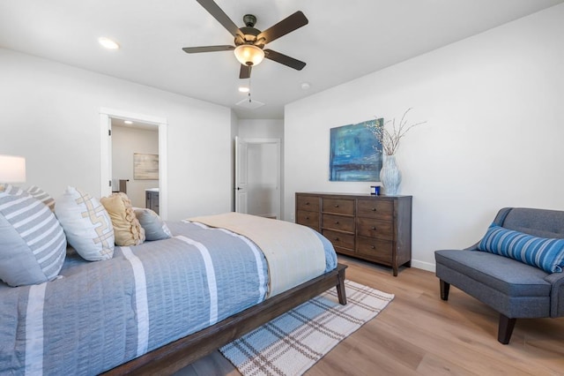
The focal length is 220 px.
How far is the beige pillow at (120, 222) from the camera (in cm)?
140.3
